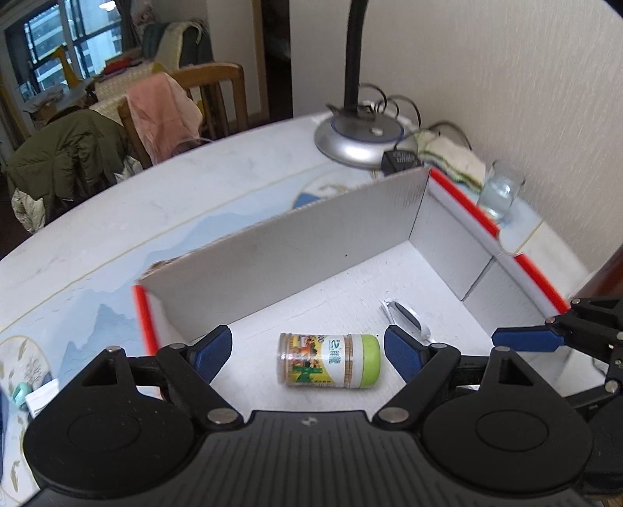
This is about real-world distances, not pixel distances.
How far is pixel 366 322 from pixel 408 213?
0.122 meters

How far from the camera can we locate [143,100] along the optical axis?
72.8 cm

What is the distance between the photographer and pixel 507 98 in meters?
0.374

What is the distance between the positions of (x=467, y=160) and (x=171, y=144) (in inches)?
35.95

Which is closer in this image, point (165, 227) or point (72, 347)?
point (72, 347)

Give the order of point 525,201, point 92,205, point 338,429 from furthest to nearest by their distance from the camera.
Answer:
point 525,201
point 92,205
point 338,429

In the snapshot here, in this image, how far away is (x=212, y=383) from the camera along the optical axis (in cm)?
23.9

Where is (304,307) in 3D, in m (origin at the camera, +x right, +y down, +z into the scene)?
(-0.004, 0.047, 0.287)

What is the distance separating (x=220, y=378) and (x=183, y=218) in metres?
0.226

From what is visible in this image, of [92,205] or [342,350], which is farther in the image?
[92,205]

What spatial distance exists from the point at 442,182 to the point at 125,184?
485 mm

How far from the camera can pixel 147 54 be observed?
2.273 m

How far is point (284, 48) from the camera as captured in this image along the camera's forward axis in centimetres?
256.3

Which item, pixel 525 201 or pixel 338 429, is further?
pixel 525 201

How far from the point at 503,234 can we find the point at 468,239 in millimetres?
167

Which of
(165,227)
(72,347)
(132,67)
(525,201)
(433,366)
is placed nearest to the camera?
(433,366)

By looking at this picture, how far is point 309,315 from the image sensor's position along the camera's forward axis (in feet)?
0.924

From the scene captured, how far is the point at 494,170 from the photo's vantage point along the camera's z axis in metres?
0.314

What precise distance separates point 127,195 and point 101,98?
2109mm

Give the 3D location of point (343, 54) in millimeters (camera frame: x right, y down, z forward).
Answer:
(96, -570, 661)

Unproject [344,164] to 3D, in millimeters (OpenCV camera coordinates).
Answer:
(56, -148, 435)

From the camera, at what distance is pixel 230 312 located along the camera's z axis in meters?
0.262

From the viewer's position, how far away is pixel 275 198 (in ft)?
1.273
